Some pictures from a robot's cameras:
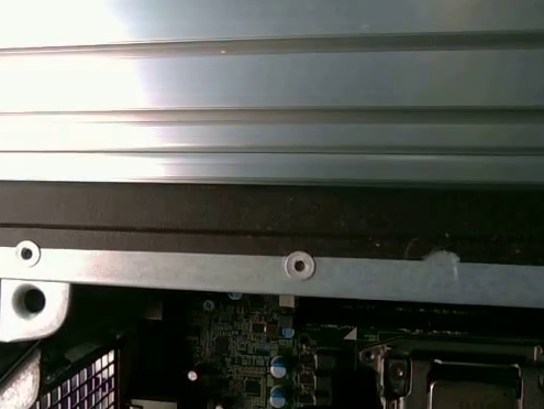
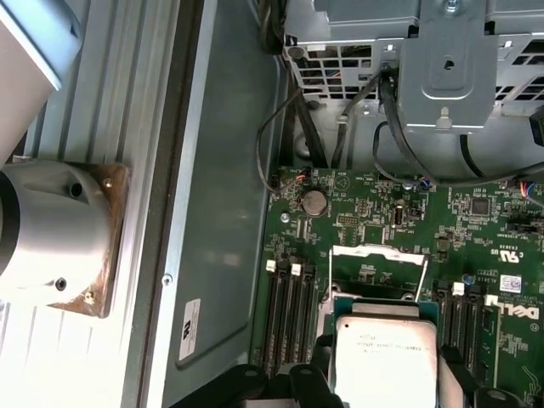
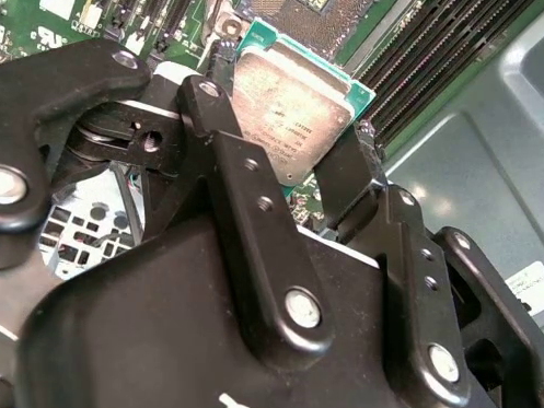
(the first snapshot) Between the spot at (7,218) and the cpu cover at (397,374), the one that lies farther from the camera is the cpu cover at (397,374).
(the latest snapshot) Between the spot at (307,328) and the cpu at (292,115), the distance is 95 mm.
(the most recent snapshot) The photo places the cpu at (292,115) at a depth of 147 mm.
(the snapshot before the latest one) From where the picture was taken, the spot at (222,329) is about 218 mm away.
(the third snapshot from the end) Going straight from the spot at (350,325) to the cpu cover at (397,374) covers 31 mm.
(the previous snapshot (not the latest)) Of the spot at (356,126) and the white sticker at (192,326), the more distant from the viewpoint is the spot at (356,126).
